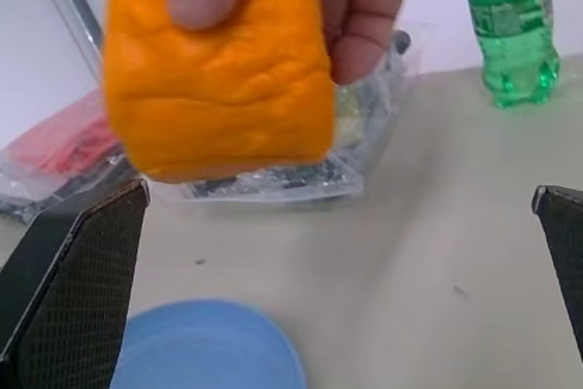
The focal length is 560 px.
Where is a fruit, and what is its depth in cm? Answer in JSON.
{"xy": [217, 62], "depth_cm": 12.6}
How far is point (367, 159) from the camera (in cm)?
49.9
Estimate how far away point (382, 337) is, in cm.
33.1
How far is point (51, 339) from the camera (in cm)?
6.5
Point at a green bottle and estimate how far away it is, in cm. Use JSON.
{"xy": [512, 9], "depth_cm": 46.7}
